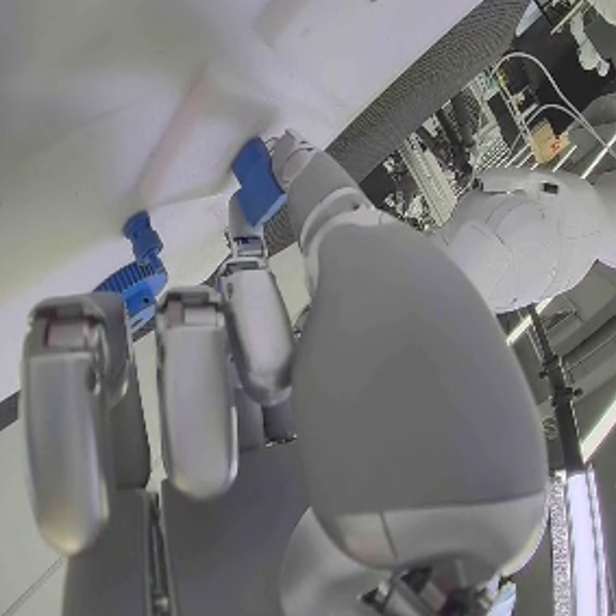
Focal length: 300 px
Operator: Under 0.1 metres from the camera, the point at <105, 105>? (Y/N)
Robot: Y
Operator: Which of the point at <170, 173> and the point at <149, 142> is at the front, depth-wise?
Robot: The point at <149, 142>
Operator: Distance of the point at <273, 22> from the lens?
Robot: 0.075 metres
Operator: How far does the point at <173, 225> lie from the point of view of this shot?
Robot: 0.153 metres
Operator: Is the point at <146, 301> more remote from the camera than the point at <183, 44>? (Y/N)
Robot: Y
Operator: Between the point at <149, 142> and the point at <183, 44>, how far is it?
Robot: 0.034 metres
